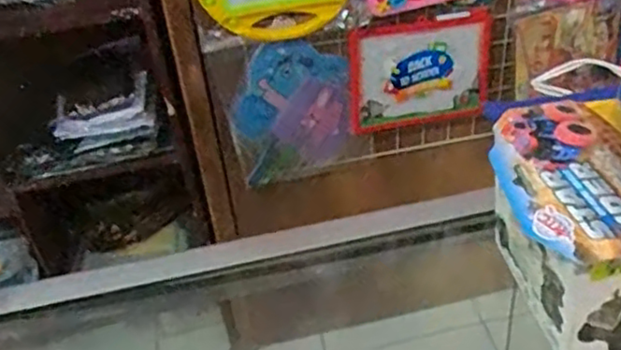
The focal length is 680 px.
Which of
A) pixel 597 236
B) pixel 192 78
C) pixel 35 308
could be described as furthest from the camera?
pixel 192 78

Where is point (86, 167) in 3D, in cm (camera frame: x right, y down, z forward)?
(-43.0, -1.7, 135.2)

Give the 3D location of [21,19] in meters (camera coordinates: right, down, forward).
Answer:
(-0.520, -0.282, 1.255)

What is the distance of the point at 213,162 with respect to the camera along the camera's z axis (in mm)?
1497

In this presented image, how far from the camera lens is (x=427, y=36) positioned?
128.0cm

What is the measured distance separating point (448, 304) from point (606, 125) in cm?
137.2

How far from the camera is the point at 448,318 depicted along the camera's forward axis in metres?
1.722

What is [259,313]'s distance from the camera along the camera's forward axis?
5.561ft

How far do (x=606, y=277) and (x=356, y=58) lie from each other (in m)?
0.982

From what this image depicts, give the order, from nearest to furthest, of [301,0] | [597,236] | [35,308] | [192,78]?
[597,236]
[35,308]
[301,0]
[192,78]

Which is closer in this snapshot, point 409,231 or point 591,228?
point 591,228

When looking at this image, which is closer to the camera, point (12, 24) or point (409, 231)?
point (409, 231)

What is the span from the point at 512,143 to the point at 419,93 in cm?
96.2

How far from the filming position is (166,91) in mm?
1437

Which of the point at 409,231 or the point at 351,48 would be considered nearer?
the point at 409,231

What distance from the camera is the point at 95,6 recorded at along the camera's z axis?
50.50 inches

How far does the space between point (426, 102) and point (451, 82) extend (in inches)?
2.52

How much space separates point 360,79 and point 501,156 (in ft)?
3.058

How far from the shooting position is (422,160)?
1.499 meters

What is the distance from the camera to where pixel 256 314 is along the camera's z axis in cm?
169.3

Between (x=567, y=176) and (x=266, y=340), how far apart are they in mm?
1411

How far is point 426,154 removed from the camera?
148.7 cm

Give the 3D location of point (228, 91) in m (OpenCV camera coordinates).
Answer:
(-0.159, -0.165, 1.344)
